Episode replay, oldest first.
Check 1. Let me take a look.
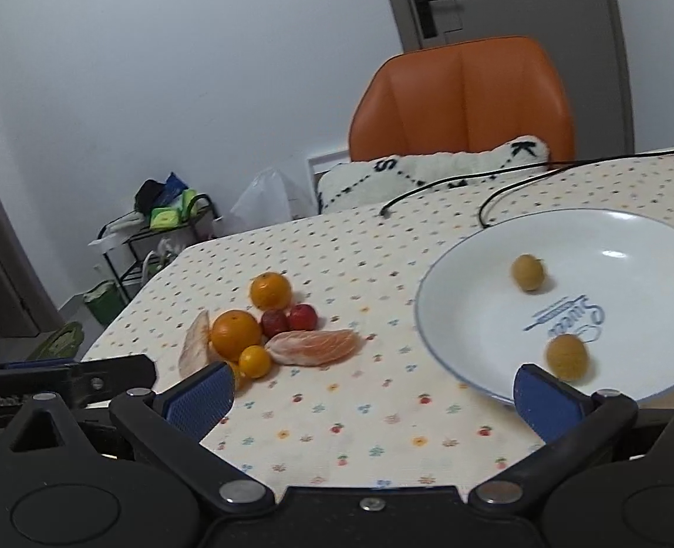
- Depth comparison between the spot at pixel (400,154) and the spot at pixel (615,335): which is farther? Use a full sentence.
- Of the two, the spot at pixel (400,154) and the spot at pixel (615,335), the farther is the spot at pixel (400,154).
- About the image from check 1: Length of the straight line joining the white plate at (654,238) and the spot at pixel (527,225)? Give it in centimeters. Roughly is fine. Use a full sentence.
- The white plate at (654,238) and the spot at pixel (527,225) sit about 10 cm from each other.
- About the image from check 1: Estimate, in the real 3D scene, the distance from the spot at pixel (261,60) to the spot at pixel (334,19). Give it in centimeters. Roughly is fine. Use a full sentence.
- The distance of the spot at pixel (261,60) from the spot at pixel (334,19) is about 34 cm.
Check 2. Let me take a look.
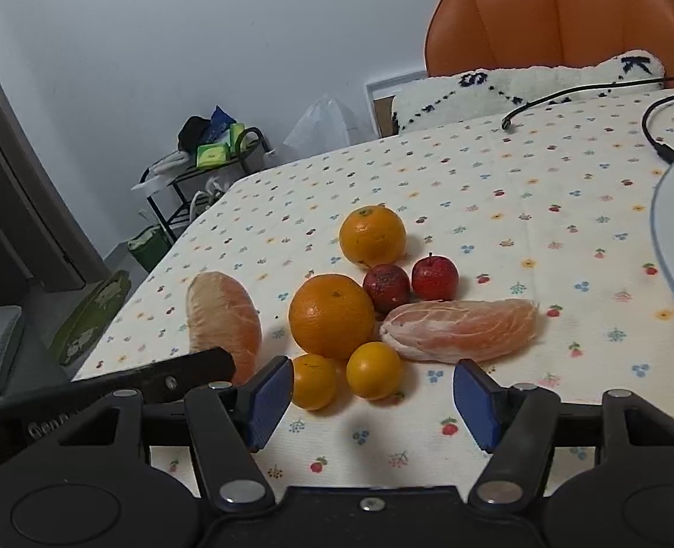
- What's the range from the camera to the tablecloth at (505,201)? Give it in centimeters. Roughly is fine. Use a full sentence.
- From the viewpoint of this photo, the tablecloth at (505,201) is 26 cm away.
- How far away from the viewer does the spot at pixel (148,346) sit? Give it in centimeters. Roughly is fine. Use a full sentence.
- The camera depth at the spot at pixel (148,346) is 29 cm.
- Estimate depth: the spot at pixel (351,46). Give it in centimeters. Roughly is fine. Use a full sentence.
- From where the picture was taken, the spot at pixel (351,46) is about 147 cm away.
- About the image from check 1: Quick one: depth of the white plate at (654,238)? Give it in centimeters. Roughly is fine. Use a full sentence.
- In camera coordinates, the white plate at (654,238) has a depth of 26 cm.
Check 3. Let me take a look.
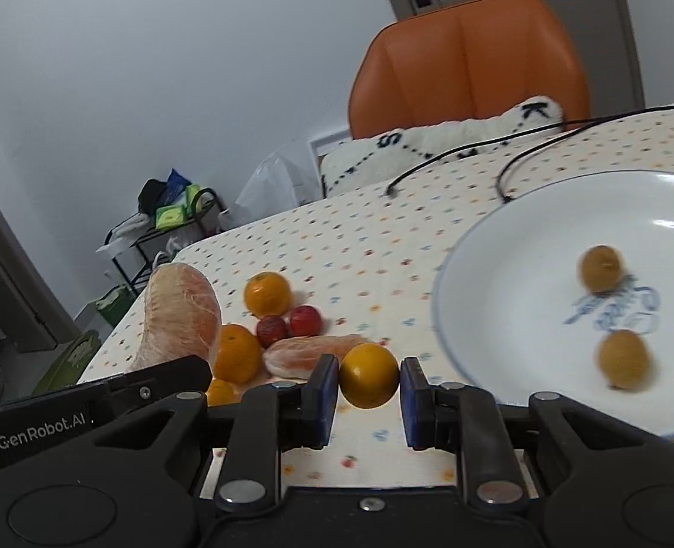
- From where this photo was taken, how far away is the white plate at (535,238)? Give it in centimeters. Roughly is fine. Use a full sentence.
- The distance from the camera to the white plate at (535,238) is 26 cm.
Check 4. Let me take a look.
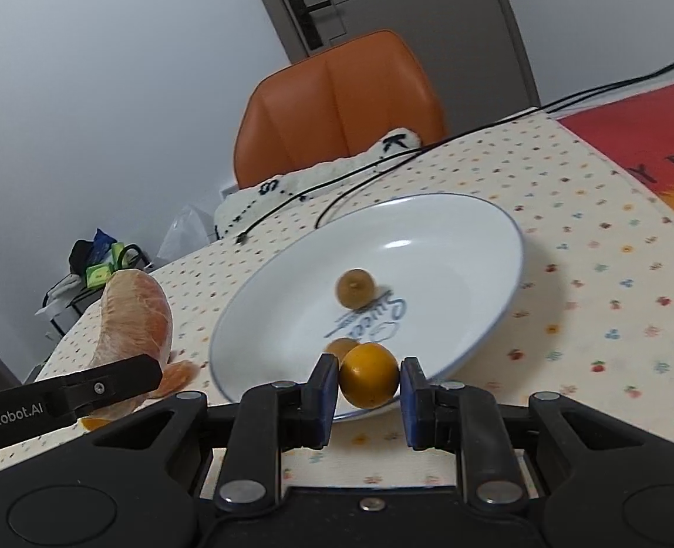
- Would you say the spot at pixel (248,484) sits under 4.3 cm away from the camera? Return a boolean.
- false
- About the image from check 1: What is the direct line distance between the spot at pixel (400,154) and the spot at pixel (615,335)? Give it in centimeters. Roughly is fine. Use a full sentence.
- Measured point to point, the spot at pixel (400,154) and the spot at pixel (615,335) are 72 cm apart.
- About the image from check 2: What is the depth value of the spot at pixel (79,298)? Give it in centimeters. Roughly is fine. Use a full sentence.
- The distance between the lens and the spot at pixel (79,298) is 243 cm.
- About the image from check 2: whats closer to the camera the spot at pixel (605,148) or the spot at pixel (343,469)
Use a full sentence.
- Depth-wise, of the spot at pixel (605,148) and the spot at pixel (343,469), the nearer is the spot at pixel (343,469).
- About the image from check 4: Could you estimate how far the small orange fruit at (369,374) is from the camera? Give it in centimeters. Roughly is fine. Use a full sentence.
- The small orange fruit at (369,374) lies at roughly 13 cm from the camera.
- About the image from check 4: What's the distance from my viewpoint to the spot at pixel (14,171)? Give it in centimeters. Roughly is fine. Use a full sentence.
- The depth of the spot at pixel (14,171) is 171 cm.
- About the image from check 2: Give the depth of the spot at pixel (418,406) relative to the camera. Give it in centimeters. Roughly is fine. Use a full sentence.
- The distance between the lens and the spot at pixel (418,406) is 17 cm.
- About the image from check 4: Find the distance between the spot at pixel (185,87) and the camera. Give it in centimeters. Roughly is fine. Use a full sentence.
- The distance between the lens and the spot at pixel (185,87) is 157 cm.
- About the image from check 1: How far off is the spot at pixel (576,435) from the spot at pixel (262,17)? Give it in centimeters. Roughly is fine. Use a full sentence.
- The spot at pixel (576,435) lies at a distance from the spot at pixel (262,17) of about 181 cm.
